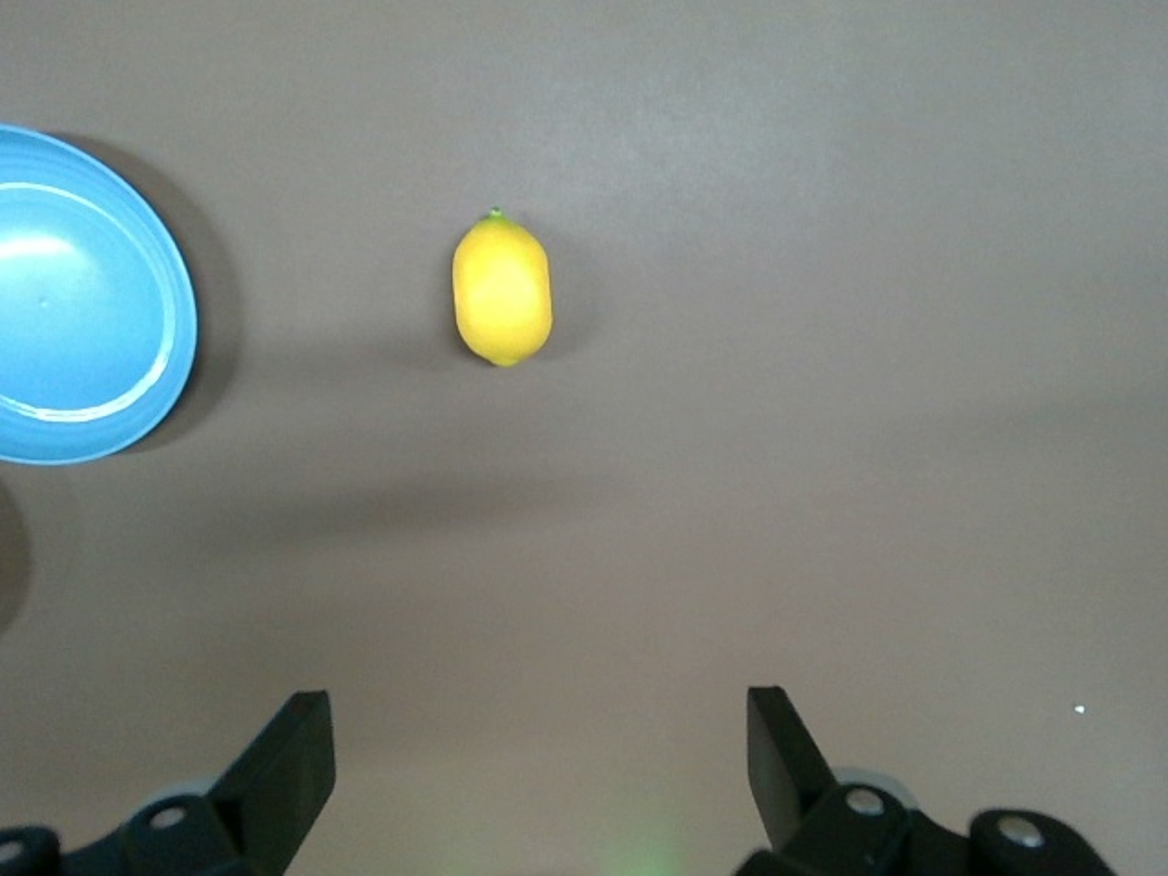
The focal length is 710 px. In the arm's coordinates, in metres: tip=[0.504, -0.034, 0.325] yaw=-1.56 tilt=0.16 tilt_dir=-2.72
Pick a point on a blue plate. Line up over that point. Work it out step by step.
Blue plate: pixel (99, 327)
Going straight down, the gripper lands at: (535, 403)
Error right in the picture ≈ -0.269 m
Error up in the picture ≈ 0.058 m
Picture right, in the arm's axes = (cos(yaw), sin(yaw)) = (cos(-1.56), sin(-1.56)) = (0.011, -1.000)
Picture up, in the arm's axes = (-sin(yaw), cos(yaw)) = (1.000, 0.011)
Move = error right × picture right + error up × picture up = -0.269 × (0.011, -1.000) + 0.058 × (1.000, 0.011) = (0.055, 0.270) m
Target = tip + move = (0.504, -0.034) + (0.055, 0.270) = (0.559, 0.236) m
Length of the move = √(0.055² + 0.270²) = 0.276 m
Lined up already (within 0.02 m)? 0.276 ≥ 0.02, so no
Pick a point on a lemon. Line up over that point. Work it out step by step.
Lemon: pixel (500, 263)
Going straight down, the gripper lands at: (535, 403)
Error right in the picture ≈ -0.017 m
Error up in the picture ≈ 0.094 m
Picture right, in the arm's axes = (cos(yaw), sin(yaw)) = (cos(-1.56), sin(-1.56)) = (0.011, -1.000)
Picture up, in the arm's axes = (-sin(yaw), cos(yaw)) = (1.000, 0.011)
Move = error right × picture right + error up × picture up = -0.017 × (0.011, -1.000) + 0.094 × (1.000, 0.011) = (0.094, 0.018) m
Target = tip + move = (0.504, -0.034) + (0.094, 0.018) = (0.598, -0.016) m
Length of the move = √(0.094² + 0.018²) = 0.096 m
Lined up already (within 0.02 m)? 0.096 ≥ 0.02, so no
